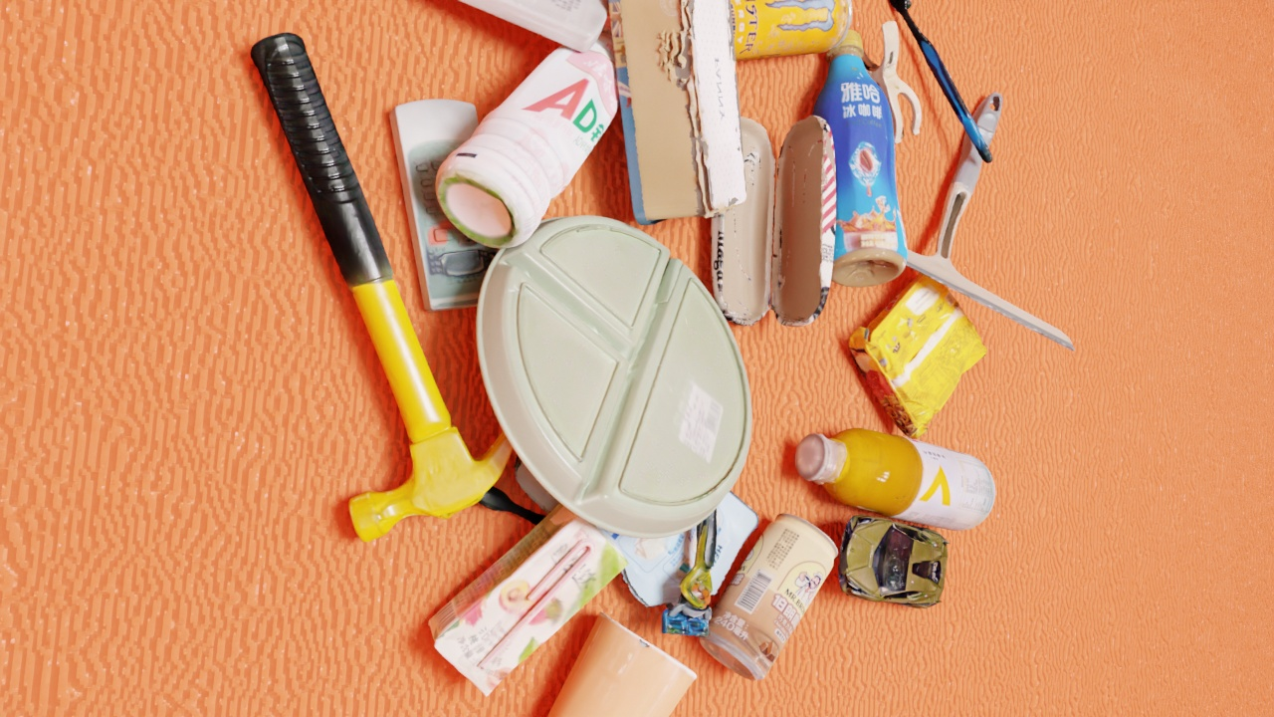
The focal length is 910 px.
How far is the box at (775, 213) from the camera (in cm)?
69.6
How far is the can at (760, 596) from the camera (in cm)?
68.9
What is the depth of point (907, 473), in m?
0.72
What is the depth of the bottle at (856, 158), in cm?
73.7
